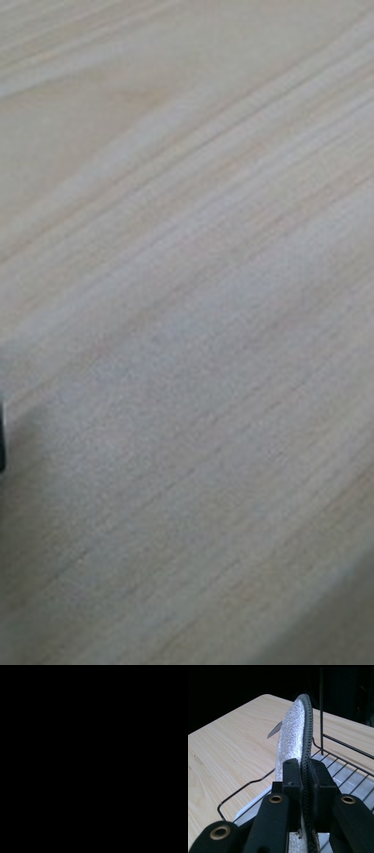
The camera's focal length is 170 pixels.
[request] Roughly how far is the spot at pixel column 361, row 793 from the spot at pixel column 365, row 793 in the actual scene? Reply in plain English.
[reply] Measured in 3D, the distance from the spot at pixel column 361, row 793 to the spot at pixel column 365, row 793 is 6mm.
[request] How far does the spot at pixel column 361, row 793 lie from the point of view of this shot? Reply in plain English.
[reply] The distance from the camera to the spot at pixel column 361, row 793 comes out to 228mm.
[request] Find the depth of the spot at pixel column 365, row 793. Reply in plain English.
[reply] The z-distance from the camera to the spot at pixel column 365, row 793 is 226mm.
